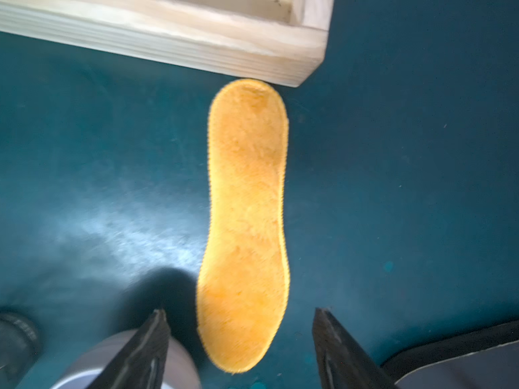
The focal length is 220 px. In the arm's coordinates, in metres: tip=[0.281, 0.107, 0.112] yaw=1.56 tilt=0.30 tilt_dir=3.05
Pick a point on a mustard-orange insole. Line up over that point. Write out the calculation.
Mustard-orange insole: at (244, 225)
Where the gripper would land: (236, 239)
Error right in the image ≈ 0.007 m
Error up in the image ≈ 0.011 m
Image right, in the arm's axes = (cos(yaw), sin(yaw)) = (cos(1.56), sin(1.56)) = (0.011, 1.000)
Image up, in the arm's axes = (-sin(yaw), cos(yaw)) = (-1.000, 0.011)
Move = error right × image right + error up × image up = 0.007 × (0.011, 1.000) + 0.011 × (-1.000, 0.011) = (-0.011, 0.007) m
New position = tip + move = (0.281, 0.107) + (-0.011, 0.007) = (0.270, 0.114) m
Distance to move = √((-0.011)² + 0.007²) = 0.013 m
Lined up already (within 0.02 m)? 0.013 < 0.02, so yes
